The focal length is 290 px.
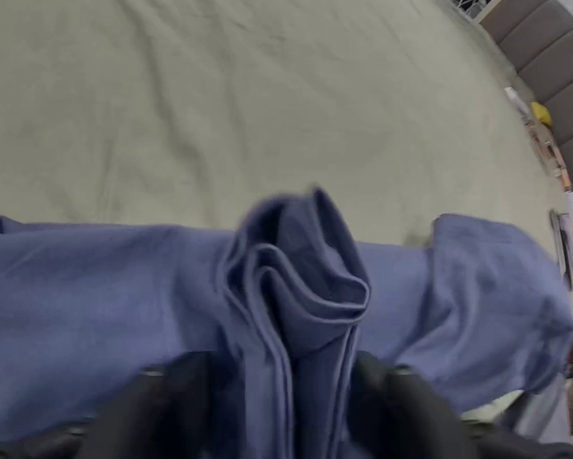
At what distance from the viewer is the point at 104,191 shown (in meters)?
0.140

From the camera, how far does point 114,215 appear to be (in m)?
0.139

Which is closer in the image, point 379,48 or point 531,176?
point 379,48

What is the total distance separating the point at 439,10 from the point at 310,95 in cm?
77.2

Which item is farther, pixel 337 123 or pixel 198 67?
pixel 337 123

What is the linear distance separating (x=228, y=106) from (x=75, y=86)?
0.364ft

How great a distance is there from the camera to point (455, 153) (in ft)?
0.996

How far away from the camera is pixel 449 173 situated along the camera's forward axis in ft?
0.926

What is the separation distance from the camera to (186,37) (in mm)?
200

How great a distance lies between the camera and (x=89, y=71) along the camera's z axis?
6.19 inches

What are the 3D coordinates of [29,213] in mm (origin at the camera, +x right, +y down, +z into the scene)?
(-139, -8, 118)

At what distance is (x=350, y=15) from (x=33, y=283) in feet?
1.470

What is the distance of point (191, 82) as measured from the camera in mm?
187

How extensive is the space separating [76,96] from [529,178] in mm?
650

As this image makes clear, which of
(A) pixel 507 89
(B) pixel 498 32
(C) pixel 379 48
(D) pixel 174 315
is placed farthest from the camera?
(B) pixel 498 32

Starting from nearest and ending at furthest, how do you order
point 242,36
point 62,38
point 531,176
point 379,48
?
point 62,38 < point 242,36 < point 379,48 < point 531,176

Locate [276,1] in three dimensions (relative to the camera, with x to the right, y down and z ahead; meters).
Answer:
(-0.010, -0.264, 0.274)

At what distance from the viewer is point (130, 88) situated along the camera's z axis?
166 mm

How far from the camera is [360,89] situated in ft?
0.865

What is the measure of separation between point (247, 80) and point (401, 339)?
8.39 inches

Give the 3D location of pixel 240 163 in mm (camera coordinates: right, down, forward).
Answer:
(-29, -41, 181)

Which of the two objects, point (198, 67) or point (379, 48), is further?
point (379, 48)

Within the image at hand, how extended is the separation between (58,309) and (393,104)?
0.326 meters
